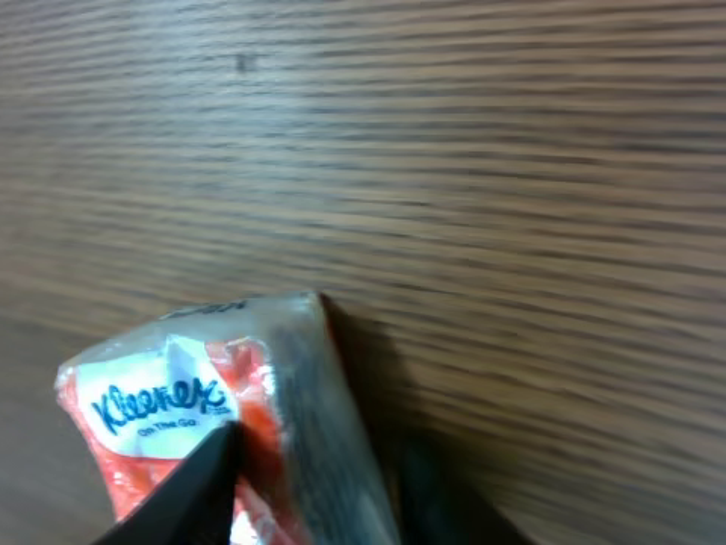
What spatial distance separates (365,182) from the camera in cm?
8.9

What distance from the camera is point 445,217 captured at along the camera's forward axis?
0.086 metres

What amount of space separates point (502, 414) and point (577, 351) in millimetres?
17

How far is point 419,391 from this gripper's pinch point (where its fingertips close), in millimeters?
23

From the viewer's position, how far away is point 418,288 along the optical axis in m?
0.090

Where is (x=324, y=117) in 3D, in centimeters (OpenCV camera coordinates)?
(-0.7, -2.8, 8.9)

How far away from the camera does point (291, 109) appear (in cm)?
9.1

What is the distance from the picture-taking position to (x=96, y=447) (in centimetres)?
9.8

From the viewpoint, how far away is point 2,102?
117 millimetres

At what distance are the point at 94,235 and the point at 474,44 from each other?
96 mm

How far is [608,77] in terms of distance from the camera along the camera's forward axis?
2.87 inches

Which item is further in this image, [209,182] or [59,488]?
[59,488]

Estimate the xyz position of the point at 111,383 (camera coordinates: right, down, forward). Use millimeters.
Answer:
(-49, 22, 91)

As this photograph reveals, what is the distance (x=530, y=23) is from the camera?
0.245 feet

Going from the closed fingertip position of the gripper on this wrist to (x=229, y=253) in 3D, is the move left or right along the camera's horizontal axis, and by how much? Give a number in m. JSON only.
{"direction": "left", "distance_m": 0.020}

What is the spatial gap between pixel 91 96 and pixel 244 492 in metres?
0.092

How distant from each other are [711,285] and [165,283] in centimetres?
10.3

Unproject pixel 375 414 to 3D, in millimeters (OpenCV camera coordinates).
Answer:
(2, 29, 100)

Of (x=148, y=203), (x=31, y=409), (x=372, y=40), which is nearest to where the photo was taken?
(x=372, y=40)

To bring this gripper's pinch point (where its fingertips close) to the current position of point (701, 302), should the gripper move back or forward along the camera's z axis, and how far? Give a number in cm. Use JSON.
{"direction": "back", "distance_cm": 1.9}

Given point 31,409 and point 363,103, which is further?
point 31,409

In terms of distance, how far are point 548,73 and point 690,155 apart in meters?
0.023

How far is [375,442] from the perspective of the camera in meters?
0.102

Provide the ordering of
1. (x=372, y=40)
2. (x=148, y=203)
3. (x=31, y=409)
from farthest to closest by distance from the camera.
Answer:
(x=31, y=409) > (x=148, y=203) > (x=372, y=40)

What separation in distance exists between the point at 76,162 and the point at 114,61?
1.07 inches

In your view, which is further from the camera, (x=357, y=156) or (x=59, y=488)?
(x=59, y=488)

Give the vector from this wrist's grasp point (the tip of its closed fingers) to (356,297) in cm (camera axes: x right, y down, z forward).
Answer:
(0.7, -3.0, 0.1)
